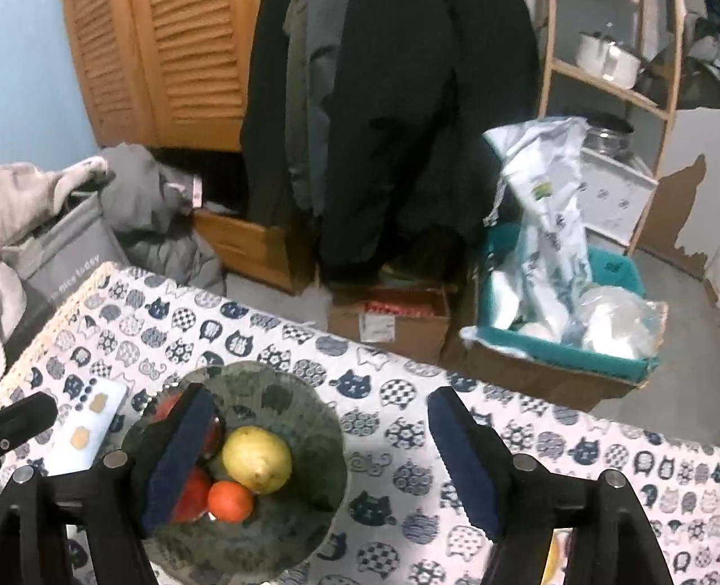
### What's the camera depth reading for pixel (49, 451)? Use mm.
The depth of pixel (49, 451) is 278 mm.

### Pixel (514, 134) — depth? Use mm.
The depth of pixel (514, 134) is 401 mm.

### From the camera's viewpoint, is pixel (144, 329) closer in than pixel (206, 280)?
yes

### How far away from the viewer does pixel (579, 142) sit? Use mm.
Pixel (579, 142) has a depth from the camera of 460 mm.

### Pixel (286, 475) — depth? Use mm.
The estimated depth of pixel (286, 475) from the camera is 277 mm.

### Measure pixel (144, 329) to pixel (206, 280), straight line. Use mm.
Measured in 3D, the distance from pixel (144, 329) to pixel (206, 280) is 513 mm.

### Guess how far pixel (544, 114) is from the lens. Use mm.
The z-distance from the camera to pixel (544, 114) is 542 mm.

